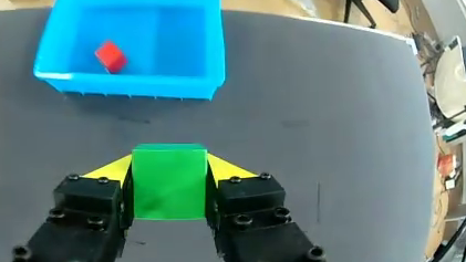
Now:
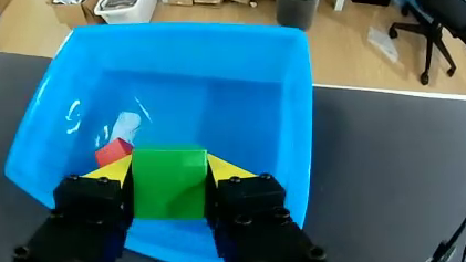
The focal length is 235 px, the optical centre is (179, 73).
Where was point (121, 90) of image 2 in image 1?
[100, 21]
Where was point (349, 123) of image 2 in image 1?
[250, 31]
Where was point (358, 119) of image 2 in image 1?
[256, 30]
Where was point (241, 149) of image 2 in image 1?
[184, 46]
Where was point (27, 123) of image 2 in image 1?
[44, 43]
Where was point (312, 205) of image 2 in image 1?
[233, 75]
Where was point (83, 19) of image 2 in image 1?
out of view
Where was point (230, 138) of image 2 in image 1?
[177, 40]
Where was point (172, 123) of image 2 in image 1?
[139, 35]
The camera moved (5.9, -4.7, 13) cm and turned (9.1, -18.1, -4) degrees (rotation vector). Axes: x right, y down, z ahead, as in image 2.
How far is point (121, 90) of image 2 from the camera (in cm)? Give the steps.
Same point in image 1: (100, 21)
Lens distortion: too large to triangulate
Depth ≈ 25.1 cm
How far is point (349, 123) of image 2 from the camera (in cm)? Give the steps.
Same point in image 1: (250, 31)
Lens distortion: too large to triangulate
Depth ≈ 17.1 cm
